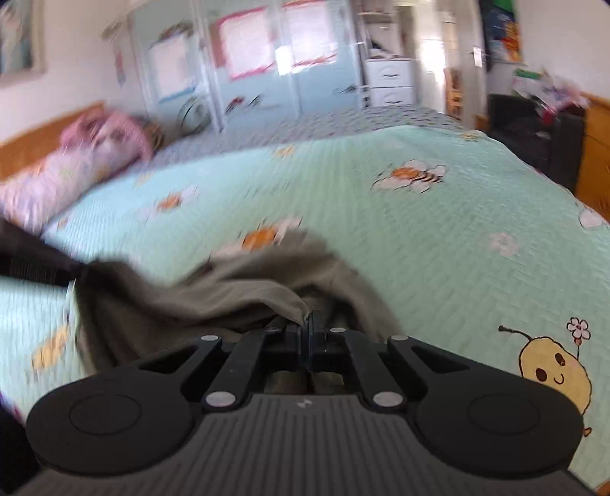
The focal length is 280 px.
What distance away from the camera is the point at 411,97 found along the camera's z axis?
6.703 ft

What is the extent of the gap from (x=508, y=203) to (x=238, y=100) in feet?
7.839

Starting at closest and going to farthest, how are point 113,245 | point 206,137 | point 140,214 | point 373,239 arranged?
1. point 373,239
2. point 113,245
3. point 140,214
4. point 206,137

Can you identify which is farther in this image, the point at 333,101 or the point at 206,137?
the point at 333,101

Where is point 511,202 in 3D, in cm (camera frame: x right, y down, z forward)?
(33.6, -7.6, 37.3)

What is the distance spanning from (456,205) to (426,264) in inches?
6.27

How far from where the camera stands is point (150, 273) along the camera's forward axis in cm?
38.3

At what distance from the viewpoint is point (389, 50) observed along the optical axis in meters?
2.081

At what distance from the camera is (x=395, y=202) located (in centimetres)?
43.5

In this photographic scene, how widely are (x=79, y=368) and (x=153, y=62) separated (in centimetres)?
283.9

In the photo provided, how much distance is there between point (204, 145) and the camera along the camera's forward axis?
1253mm

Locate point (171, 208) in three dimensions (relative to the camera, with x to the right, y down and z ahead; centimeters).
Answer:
(-31.3, -9.3, 60.2)

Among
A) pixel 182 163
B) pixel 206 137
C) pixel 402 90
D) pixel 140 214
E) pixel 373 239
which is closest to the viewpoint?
pixel 373 239

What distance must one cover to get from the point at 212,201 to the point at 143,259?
8.18 inches

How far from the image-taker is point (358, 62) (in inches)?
77.65

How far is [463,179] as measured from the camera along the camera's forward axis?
0.469 m

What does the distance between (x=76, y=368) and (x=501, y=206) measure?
63.0cm

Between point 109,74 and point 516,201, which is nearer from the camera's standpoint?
point 516,201

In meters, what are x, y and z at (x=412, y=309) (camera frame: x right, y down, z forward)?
(0.100, 0.057, 0.251)

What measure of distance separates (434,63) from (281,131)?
2.562 metres

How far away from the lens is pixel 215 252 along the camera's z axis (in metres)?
0.399

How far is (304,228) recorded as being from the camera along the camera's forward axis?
1.346ft
